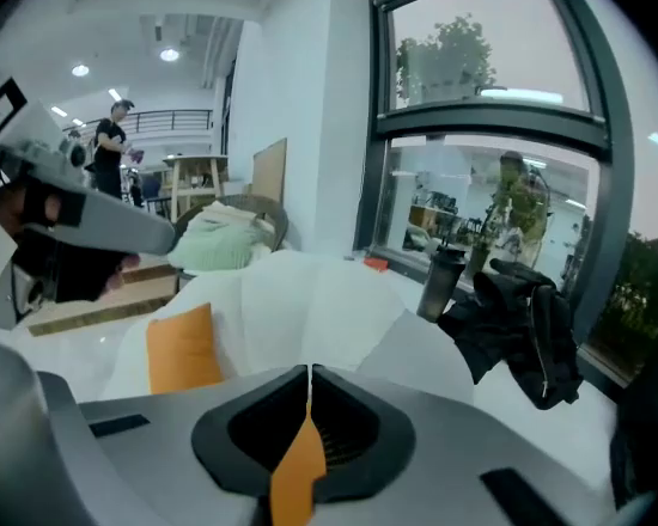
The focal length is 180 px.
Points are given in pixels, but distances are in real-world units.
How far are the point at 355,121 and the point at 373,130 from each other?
0.349 feet

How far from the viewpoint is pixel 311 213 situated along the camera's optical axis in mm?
757

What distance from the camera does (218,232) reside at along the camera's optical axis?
615 millimetres

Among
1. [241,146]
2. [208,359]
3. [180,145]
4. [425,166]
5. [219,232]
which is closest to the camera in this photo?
[208,359]

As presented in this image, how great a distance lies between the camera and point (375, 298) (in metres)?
0.424

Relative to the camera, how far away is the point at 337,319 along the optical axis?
424 mm

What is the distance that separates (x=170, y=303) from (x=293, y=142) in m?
0.869

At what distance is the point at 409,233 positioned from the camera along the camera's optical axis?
89.9cm

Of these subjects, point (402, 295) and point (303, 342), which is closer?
point (303, 342)

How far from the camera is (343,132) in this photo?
68.2 centimetres

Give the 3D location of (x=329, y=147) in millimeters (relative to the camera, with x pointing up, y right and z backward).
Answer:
(468, 10, -671)

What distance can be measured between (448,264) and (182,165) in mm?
2119

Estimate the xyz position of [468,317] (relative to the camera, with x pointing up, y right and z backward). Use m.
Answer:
(-0.139, 0.378, -0.415)

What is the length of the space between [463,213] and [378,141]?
50.6 cm

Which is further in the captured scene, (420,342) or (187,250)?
(187,250)

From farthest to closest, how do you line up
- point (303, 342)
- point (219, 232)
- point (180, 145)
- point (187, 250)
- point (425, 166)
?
point (180, 145)
point (425, 166)
point (219, 232)
point (187, 250)
point (303, 342)

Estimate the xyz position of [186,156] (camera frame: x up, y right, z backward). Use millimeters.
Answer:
(927, -1163, -1130)

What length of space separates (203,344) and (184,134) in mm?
6944

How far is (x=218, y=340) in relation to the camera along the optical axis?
394 millimetres

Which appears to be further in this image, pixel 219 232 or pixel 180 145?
pixel 180 145

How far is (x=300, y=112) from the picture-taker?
0.709 metres

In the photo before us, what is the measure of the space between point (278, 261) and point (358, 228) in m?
0.510

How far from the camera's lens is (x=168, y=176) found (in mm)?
2058
